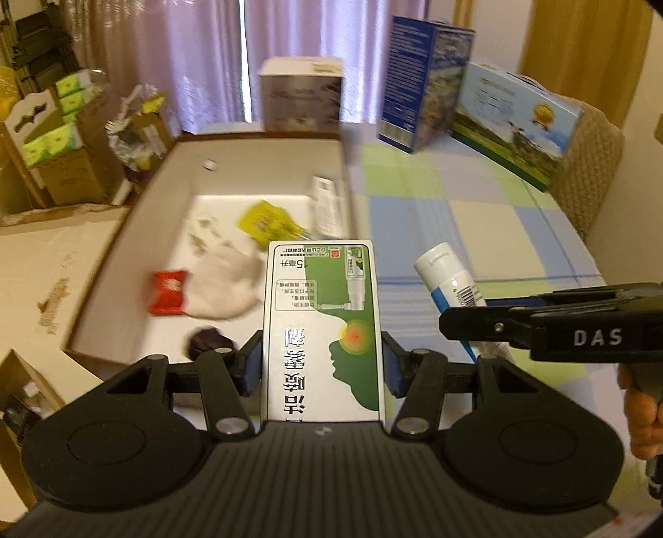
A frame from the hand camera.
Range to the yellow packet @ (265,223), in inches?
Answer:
15.8 inches
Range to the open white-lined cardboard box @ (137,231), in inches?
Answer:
12.1 inches
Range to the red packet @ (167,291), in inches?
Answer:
13.1 inches
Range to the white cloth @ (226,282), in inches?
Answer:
13.1 inches
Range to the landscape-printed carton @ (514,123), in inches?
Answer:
20.3 inches
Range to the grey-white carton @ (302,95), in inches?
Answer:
16.9 inches
